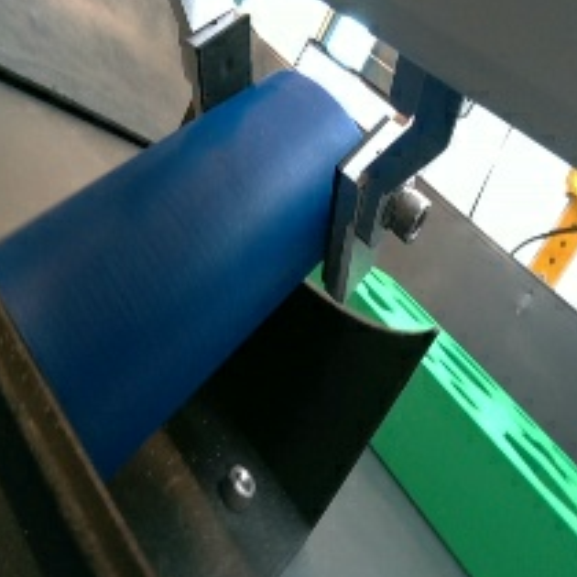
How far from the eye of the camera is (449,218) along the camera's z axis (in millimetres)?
564

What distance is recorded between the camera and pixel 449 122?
3.55 inches

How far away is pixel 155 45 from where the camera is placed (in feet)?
1.375

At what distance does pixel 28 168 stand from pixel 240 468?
168 mm

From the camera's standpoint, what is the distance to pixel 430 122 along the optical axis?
9.3 cm

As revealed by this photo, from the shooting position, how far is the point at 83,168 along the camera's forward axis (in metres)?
0.263

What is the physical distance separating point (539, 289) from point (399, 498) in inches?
14.90

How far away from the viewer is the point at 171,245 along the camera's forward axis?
0.095m

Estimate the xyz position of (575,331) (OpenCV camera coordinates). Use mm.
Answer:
(324, 36, 503)

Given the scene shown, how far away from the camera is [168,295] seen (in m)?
0.092

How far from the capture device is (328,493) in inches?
5.95

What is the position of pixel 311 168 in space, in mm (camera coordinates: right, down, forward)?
(6, -24, 115)

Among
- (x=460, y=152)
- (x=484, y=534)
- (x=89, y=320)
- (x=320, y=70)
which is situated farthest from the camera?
(x=320, y=70)

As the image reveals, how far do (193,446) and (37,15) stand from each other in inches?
11.22

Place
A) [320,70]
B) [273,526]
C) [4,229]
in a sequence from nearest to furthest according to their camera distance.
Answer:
[273,526]
[4,229]
[320,70]

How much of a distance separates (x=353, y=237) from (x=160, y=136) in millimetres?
341

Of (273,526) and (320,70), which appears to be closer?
(273,526)

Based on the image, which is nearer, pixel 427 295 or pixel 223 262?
pixel 223 262

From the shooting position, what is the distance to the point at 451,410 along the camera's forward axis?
0.784 ft

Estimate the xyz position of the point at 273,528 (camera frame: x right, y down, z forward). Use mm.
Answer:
(-5, 59, 140)

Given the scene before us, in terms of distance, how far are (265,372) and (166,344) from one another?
2.84 inches

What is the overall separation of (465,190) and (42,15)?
153.1 cm

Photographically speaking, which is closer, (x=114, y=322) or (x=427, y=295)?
(x=114, y=322)
